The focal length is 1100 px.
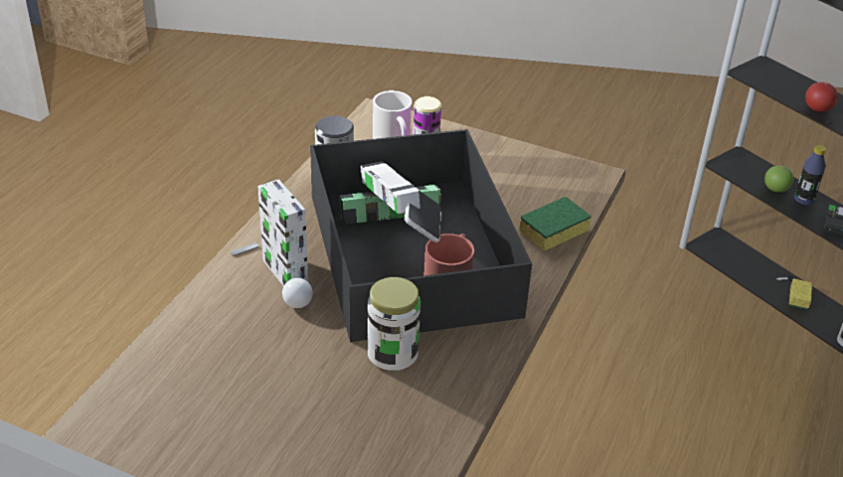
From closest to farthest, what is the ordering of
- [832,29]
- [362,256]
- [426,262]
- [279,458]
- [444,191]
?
[279,458] → [426,262] → [362,256] → [444,191] → [832,29]

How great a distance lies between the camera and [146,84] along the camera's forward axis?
13.525ft

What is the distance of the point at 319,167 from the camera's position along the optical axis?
2058 millimetres

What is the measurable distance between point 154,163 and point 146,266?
21.27 inches

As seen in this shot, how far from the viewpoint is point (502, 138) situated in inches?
89.87

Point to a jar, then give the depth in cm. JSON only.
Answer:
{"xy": [393, 323], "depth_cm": 168.4}

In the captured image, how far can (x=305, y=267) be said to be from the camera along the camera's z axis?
1881 millimetres

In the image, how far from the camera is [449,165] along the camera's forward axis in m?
2.126

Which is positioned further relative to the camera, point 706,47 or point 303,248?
point 706,47

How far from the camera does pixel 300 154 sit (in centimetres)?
380.8

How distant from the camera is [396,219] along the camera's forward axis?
2.055 meters

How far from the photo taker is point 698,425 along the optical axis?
2909 mm

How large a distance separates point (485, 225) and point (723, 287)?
1551 millimetres

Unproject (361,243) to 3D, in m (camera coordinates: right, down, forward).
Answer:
(-0.109, 0.010, 1.995)

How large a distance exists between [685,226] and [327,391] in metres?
1.987

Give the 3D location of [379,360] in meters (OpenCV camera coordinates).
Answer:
(-0.067, 0.192, 1.742)

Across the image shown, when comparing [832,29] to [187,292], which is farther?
[832,29]

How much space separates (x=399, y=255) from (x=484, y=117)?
2130mm
